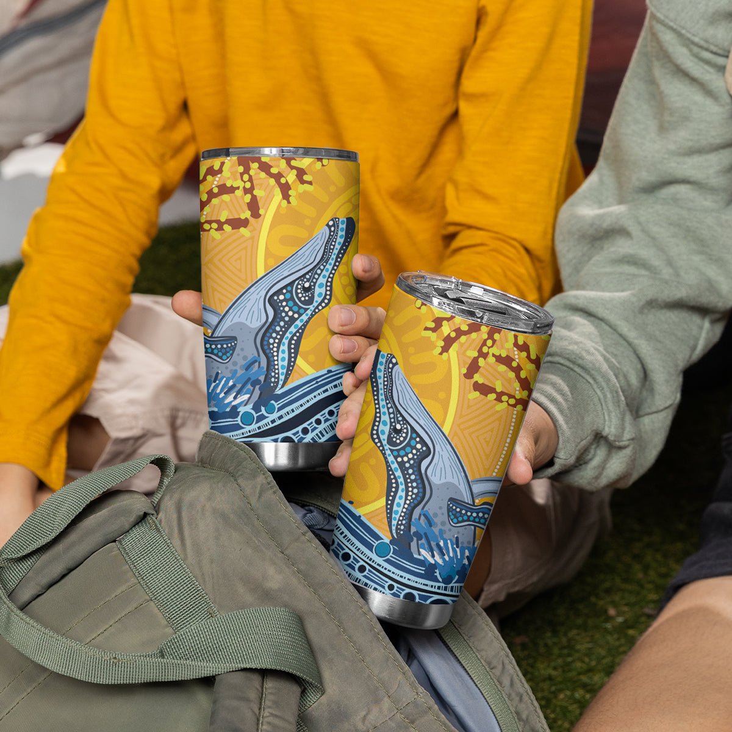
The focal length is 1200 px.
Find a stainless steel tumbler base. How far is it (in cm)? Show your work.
Position in the image: (405, 610)
Endpoints: (354, 585), (447, 621)
Span in pixels = √((447 − 354)² + (621 − 585)²) = 100 px
Actual span ≈ 5.2 cm
Depth = focal length × actual span / span in pixels = 1200 × 5.2 / 100 = 62.4 cm
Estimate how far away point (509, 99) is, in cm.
91.9
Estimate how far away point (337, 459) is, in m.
0.66
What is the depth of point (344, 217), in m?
0.66
